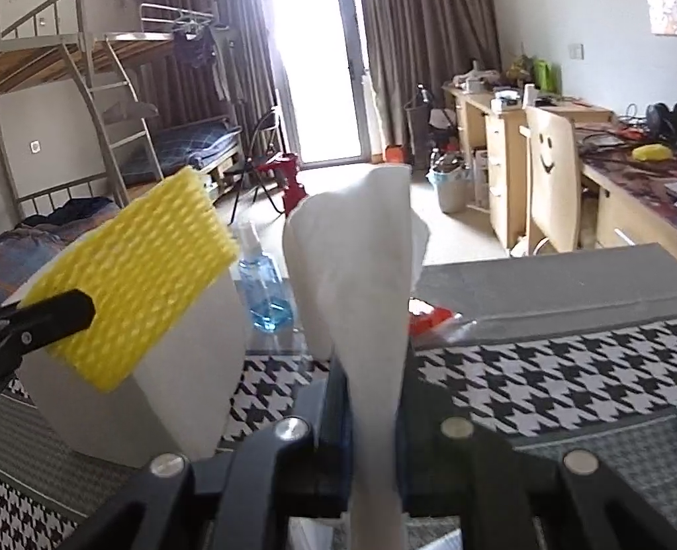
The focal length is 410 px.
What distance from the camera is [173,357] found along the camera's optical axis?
266 mm

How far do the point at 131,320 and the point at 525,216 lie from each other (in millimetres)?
1902

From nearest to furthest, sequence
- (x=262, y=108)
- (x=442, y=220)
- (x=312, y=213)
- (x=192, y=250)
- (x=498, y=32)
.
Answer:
(x=312, y=213) → (x=192, y=250) → (x=442, y=220) → (x=498, y=32) → (x=262, y=108)

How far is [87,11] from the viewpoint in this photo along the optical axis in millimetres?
2472

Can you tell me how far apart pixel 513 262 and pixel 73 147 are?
10.785 ft

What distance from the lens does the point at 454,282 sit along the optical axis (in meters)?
0.494

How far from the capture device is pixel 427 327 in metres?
0.394

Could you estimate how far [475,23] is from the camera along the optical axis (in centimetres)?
298.2

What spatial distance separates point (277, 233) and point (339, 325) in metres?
2.652

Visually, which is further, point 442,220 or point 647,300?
point 442,220

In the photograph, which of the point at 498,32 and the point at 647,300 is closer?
the point at 647,300

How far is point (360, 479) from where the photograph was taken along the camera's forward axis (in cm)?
8.9

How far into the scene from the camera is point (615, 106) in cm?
142.3

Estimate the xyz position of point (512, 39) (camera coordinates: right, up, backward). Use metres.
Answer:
(1.371, 1.878, -2.629)

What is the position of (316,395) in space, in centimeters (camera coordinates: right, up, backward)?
(-0.5, -2.9, -9.5)

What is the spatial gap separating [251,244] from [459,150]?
8.860 ft

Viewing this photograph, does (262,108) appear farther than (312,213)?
Yes

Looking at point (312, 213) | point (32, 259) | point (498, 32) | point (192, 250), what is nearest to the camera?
point (312, 213)

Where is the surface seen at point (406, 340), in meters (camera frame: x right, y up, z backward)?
(0.016, -0.016, -0.095)

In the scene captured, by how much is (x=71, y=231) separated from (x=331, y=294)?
6.263ft

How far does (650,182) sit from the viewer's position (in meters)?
0.665

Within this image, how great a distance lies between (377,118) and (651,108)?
2.978m

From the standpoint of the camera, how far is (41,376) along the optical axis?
0.260 meters
